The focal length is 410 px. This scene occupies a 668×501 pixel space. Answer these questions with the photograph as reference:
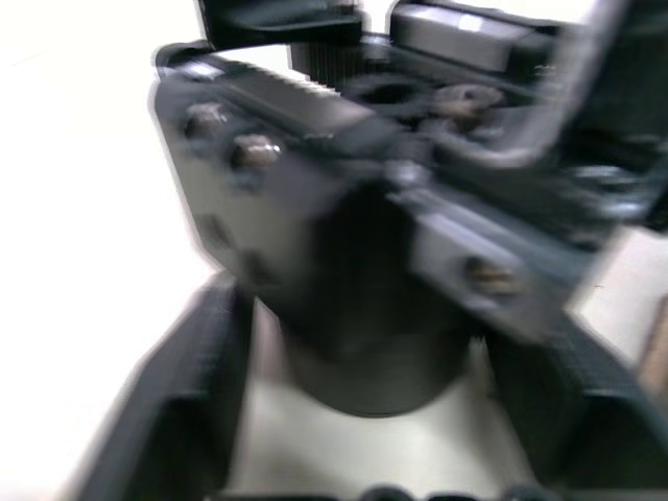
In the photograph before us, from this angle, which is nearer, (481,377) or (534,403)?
(534,403)

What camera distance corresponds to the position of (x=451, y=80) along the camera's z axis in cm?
6.6

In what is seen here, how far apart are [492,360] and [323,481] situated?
1.58 inches

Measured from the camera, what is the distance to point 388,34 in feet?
0.24

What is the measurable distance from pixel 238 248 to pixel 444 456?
57 millimetres

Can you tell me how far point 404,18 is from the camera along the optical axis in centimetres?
7.0

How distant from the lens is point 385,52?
2.81 inches

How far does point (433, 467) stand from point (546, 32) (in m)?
0.08

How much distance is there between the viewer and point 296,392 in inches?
3.70

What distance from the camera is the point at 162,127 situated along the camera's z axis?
2.52 inches

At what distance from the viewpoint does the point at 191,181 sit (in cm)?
6.4

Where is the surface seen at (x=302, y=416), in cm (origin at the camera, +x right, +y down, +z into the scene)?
(-0.7, 3.7, 8.9)

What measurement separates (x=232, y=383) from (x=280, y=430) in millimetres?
29

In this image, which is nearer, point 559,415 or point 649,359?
point 559,415

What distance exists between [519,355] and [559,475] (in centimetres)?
1.9

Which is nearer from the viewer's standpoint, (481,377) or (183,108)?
(183,108)

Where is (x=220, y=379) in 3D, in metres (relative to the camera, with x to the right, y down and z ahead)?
(-0.018, 0.021, 0.064)

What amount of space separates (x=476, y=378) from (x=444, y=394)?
0.01 m

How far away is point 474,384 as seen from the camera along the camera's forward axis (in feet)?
0.30

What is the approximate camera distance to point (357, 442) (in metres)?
0.08

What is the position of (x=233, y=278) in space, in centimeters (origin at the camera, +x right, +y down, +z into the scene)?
(-1.8, 0.5, 7.2)
